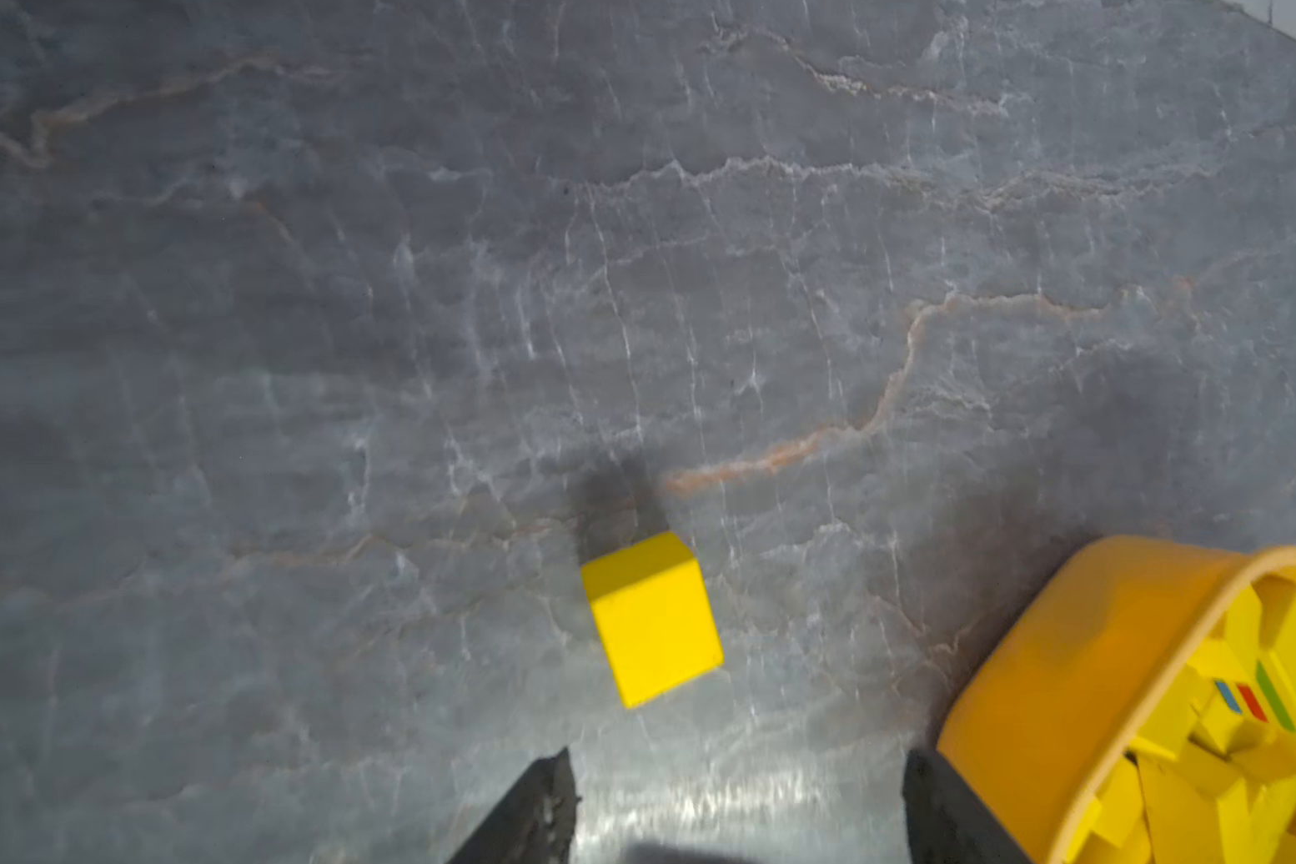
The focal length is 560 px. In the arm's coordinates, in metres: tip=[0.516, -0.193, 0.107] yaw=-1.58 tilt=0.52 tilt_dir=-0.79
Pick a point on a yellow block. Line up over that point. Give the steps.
Yellow block: at (645, 582)
Where the gripper would land: (646, 651)
Offset right in the image ≈ 0.000 m
Offset up in the image ≈ 0.017 m
Image right, in the arm's axes = (cos(yaw), sin(yaw)) = (cos(-1.58), sin(-1.58)) = (-0.009, -1.000)
Image up, in the arm's axes = (-sin(yaw), cos(yaw)) = (1.000, -0.009)
Move = offset right × image right + offset up × image up = 0.000 × (-0.009, -1.000) + 0.017 × (1.000, -0.009) = (0.017, 0.000) m
Goal = tip + move = (0.516, -0.193) + (0.017, 0.000) = (0.533, -0.193) m
Distance to move = √(0.017² + 0.000²) = 0.017 m
Lined up before moving (within 0.02 m)? 0.017 < 0.02, so yes
